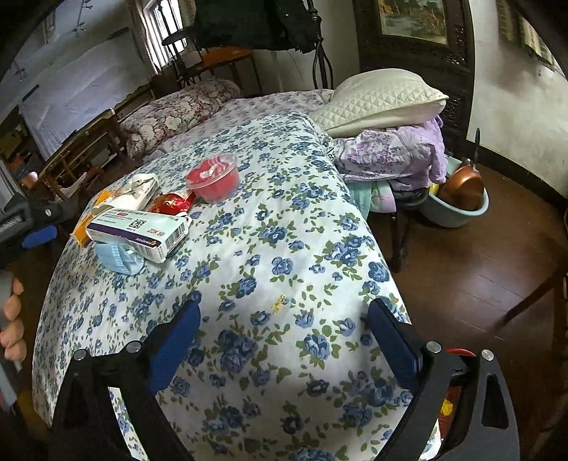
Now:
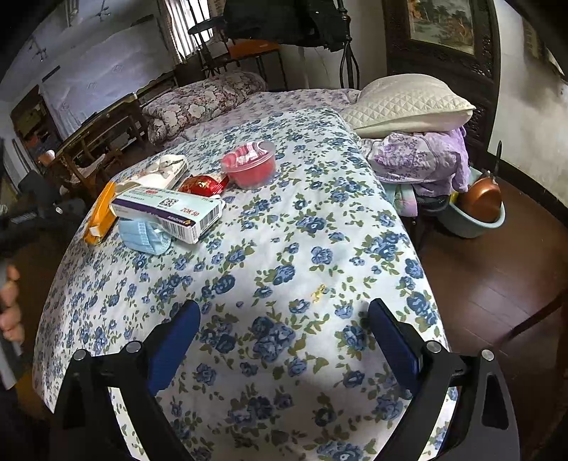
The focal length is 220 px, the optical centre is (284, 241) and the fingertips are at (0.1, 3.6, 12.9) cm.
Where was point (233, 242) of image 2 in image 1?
[199, 258]
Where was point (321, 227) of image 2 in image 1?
[282, 237]
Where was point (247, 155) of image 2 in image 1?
[210, 169]
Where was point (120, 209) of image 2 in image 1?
[95, 233]
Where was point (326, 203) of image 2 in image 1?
[287, 212]
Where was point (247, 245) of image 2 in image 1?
[212, 260]
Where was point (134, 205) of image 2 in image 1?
[106, 229]
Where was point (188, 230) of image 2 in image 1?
[155, 250]
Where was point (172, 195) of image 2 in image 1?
[141, 216]
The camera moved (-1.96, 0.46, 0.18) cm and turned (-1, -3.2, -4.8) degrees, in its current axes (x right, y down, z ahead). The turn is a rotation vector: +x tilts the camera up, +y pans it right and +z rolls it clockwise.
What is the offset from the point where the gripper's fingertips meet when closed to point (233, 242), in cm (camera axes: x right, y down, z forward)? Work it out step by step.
In image 1: (199, 258)
Lens distortion: too large to triangulate
Depth ≈ 16.9 cm
Right of the camera = (x - centre x) × depth / focal length = (233 - 284) × 16.9 / 220 = -3.9 cm
Down from the camera = (y - centre y) × depth / focal length = (242 - 241) × 16.9 / 220 = 0.1 cm
From the fingertips = (right, down, depth) - fingertips = (-3.9, 0.1, 16.9) - (0.1, 3.6, 12.9) = (-4.0, -3.5, 4.0) cm
Is that point where the fingertips would close? no
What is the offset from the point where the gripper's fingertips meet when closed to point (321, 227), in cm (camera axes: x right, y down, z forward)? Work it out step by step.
In image 1: (282, 237)
Lens distortion: small
Without the rotation = (282, 237) rotated by (1, 3.2, 4.8) degrees = (295, 234)
Parallax in x = 295 - 321 = -26 px
Pixels from centre = 295 - 284 = 11 px
Depth = (focal length × move right - pixels from centre × move ahead) / parallax = (220 × (-1.96) - 11 × 0.18) / (-26) = (-431.2 - 1.98) / (-26) = -433.18 / (-26) = 16.7 cm
Right of the camera = (x - centre x) × depth / focal length = (321 - 284) × 16.7 / 220 = 2.8 cm
Down from the camera = (y - centre y) × depth / focal length = (227 - 241) × 16.7 / 220 = -1.1 cm
From the fingertips = (right, down, depth) - fingertips = (2.8, -1.1, 16.7) - (0.1, 3.6, 12.9) = (2.7, -4.7, 3.8) cm
Is that point where the fingertips would close? no
